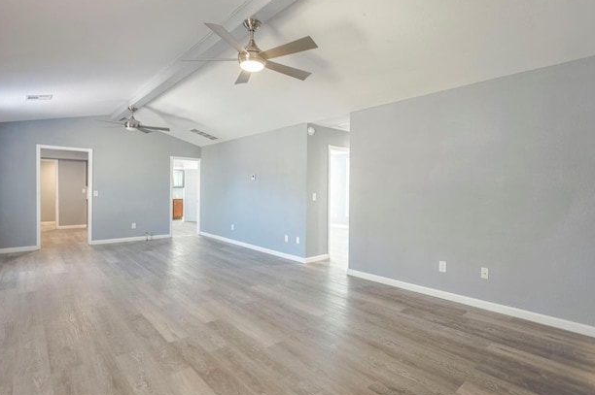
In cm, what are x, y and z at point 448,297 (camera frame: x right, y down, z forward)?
(183, 121, 372)

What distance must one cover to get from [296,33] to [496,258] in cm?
320

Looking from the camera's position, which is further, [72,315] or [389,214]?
[389,214]

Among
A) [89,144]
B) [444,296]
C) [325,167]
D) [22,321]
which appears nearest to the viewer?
[22,321]

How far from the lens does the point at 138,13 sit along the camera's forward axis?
8.21ft

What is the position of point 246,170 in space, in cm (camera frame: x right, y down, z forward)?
(-116, -62, 699)

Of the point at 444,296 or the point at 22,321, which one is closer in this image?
the point at 22,321

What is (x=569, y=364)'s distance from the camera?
2.37m

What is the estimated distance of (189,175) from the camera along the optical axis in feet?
39.8

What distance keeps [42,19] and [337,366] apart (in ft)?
11.5

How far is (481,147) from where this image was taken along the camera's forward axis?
3.45 metres

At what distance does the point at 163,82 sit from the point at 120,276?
116 inches

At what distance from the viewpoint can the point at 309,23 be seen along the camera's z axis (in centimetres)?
289

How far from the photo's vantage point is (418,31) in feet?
9.14

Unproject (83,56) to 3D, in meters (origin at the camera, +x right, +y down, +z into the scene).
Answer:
(-2.23, -1.47, 3.20)

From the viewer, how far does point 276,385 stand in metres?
2.11

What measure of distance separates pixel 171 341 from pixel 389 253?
2934 mm

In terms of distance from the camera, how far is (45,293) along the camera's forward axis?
3.88 metres

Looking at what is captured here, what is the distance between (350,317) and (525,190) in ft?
7.37

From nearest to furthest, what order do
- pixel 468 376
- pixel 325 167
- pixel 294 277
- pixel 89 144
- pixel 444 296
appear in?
pixel 468 376
pixel 444 296
pixel 294 277
pixel 325 167
pixel 89 144

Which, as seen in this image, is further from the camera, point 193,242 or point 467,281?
point 193,242

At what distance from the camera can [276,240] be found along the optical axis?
20.4 feet

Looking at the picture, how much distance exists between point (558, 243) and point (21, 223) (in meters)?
8.90
